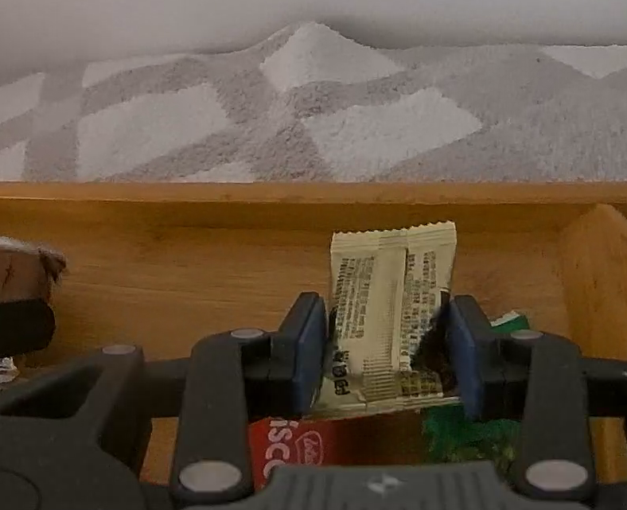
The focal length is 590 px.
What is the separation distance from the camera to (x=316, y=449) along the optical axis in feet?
0.547

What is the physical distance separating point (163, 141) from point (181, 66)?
98 mm

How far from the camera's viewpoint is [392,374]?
126 millimetres

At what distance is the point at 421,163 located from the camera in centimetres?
27.8

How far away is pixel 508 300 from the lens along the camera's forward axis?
0.664 feet

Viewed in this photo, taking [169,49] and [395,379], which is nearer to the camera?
[395,379]

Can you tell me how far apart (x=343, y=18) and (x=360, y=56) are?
45 millimetres

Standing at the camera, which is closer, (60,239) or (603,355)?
(603,355)

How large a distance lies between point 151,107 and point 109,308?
0.568 feet

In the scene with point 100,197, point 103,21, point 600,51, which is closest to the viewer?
point 100,197

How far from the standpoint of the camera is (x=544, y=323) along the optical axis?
0.194 meters

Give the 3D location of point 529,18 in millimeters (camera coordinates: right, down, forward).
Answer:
(144, -157, 358)

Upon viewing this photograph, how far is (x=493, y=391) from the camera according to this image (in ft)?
0.303

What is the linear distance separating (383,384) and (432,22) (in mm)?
322

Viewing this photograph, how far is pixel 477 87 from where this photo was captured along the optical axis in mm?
324

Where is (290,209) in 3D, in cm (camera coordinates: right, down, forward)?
(-0.9, -1.8, 23.4)

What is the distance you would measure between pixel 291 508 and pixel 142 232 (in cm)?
21.8

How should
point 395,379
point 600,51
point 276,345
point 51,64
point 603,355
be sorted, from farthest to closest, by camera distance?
point 51,64
point 600,51
point 603,355
point 395,379
point 276,345

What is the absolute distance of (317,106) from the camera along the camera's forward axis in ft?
1.047

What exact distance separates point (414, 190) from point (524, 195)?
4.2cm

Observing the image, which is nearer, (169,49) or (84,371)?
(84,371)

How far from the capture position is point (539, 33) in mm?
364

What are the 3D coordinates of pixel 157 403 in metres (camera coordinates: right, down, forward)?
(-0.025, 0.025, 0.092)
